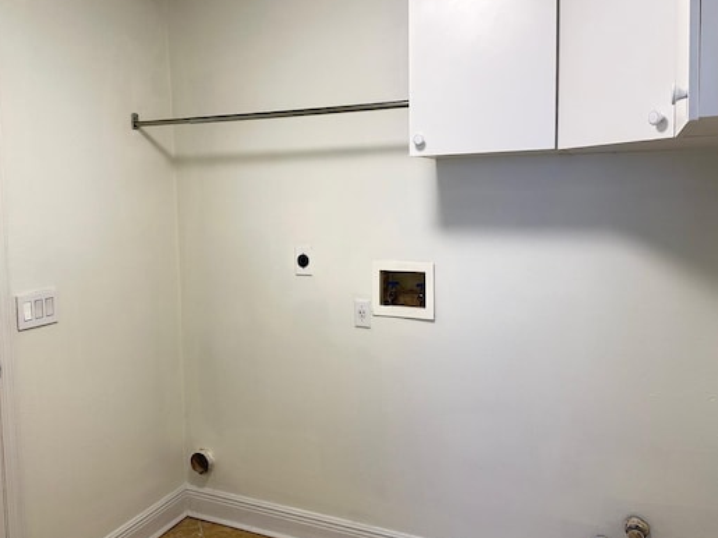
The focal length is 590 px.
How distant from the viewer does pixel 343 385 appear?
2453 millimetres

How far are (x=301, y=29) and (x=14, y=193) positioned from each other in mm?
1233

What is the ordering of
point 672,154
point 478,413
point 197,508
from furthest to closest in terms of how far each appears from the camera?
point 197,508, point 478,413, point 672,154

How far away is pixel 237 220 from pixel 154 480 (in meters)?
1.21

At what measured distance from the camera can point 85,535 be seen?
229 centimetres

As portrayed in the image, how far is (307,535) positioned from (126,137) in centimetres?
185

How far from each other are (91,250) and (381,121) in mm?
1224

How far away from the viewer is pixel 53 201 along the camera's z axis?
2.09 meters

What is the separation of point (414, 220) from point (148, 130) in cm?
122

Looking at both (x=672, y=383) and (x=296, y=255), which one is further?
(x=296, y=255)

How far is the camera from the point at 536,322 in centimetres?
213

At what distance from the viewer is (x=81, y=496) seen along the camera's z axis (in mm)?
2274

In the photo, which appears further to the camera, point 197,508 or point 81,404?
point 197,508

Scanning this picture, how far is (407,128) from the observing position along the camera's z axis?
2.23 metres

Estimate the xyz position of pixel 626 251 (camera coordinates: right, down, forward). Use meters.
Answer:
(0.88, -0.06, 1.99)

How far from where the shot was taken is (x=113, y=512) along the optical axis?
7.95 ft

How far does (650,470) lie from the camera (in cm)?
204

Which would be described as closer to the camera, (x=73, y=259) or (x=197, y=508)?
(x=73, y=259)

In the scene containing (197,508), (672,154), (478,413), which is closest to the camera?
(672,154)

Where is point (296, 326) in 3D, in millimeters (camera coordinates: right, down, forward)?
(-266, 243, 2507)

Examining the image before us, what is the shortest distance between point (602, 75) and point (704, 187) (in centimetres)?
60

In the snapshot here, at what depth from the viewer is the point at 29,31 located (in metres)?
1.97

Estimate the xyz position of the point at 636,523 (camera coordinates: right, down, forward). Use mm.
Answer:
(913, 837, 2027)
